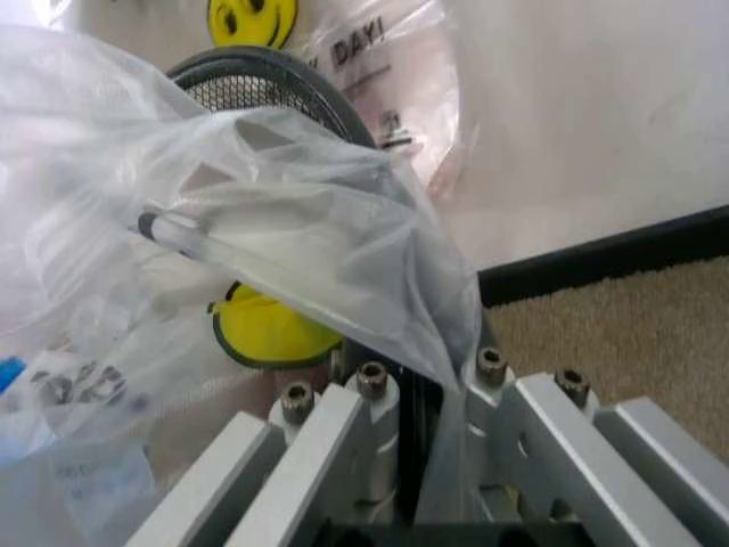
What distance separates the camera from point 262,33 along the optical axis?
12.92 inches

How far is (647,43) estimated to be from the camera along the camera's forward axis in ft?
1.06

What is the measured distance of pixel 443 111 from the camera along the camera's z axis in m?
0.31

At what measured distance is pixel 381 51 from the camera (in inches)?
12.17

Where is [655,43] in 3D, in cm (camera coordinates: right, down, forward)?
(25.9, -15.3, 32.3)

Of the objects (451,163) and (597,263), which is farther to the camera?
(597,263)

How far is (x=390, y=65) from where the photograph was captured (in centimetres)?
31.3

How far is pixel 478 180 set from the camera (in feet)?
1.37

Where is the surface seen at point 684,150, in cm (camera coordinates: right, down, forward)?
(32.0, -9.3, 36.4)

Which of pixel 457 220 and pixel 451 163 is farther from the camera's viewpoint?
pixel 457 220

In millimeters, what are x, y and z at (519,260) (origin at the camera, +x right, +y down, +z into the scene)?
(201, -15, 467)

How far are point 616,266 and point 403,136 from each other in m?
0.30

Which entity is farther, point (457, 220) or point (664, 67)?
point (457, 220)

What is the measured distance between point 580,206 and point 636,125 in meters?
0.08

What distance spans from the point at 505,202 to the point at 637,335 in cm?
18.2

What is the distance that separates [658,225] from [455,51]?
299 millimetres

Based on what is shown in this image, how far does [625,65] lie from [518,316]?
242mm

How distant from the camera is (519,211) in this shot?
1.411 ft

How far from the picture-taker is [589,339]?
17.01 inches

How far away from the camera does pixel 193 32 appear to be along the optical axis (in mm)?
358

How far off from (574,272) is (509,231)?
9.4cm
